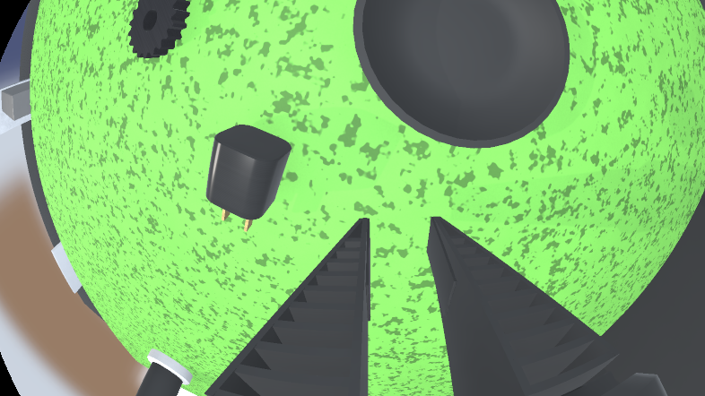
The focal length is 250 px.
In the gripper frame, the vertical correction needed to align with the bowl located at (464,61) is 7 cm up.
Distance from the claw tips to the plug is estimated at 6 cm.
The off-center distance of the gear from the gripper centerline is 11 cm to the left.
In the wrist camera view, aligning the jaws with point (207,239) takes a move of 11 cm to the left and 2 cm down.
